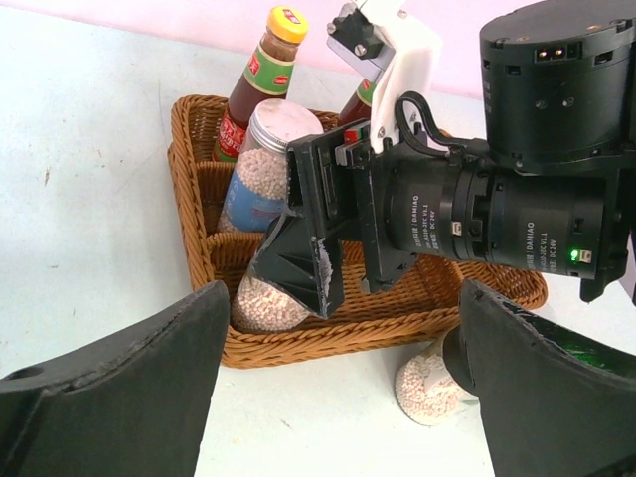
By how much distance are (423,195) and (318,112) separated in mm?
343

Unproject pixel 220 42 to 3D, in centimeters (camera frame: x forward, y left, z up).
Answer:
(63.7, 14.2, 28.8)

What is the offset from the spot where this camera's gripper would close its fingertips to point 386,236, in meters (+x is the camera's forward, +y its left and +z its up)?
(0.085, -0.029, 0.020)

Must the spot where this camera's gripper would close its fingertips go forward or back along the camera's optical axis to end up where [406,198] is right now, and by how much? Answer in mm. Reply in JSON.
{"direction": "forward", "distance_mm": 72}

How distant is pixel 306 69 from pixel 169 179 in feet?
1.124

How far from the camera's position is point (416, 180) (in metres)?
0.219

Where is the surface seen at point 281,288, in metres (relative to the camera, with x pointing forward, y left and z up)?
(0.278, 0.023, -0.032)

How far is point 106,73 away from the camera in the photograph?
1.727 feet

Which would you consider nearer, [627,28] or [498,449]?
[498,449]

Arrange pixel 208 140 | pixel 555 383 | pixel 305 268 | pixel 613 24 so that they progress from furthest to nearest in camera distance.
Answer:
1. pixel 208 140
2. pixel 305 268
3. pixel 613 24
4. pixel 555 383

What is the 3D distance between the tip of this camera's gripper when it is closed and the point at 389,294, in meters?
0.331

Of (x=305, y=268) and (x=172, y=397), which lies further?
(x=305, y=268)

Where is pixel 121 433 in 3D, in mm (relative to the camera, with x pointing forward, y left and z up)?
(80, 36, -36)

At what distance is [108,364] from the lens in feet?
0.265

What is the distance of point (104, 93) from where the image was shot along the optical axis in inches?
19.86

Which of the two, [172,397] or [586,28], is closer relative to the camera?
[172,397]

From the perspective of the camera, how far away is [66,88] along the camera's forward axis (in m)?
0.489

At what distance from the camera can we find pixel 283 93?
0.396 metres

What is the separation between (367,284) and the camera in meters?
0.246

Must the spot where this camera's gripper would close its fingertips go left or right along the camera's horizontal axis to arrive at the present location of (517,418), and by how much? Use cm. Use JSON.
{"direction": "right", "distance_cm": 3.7}

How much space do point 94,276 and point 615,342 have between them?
2.141ft

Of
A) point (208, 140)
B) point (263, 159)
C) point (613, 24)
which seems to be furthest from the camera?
point (208, 140)

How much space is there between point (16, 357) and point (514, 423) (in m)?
0.348

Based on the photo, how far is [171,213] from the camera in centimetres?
44.1

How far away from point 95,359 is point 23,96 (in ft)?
1.605

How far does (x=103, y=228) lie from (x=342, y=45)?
296 millimetres

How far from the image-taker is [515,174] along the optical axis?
19.1 centimetres
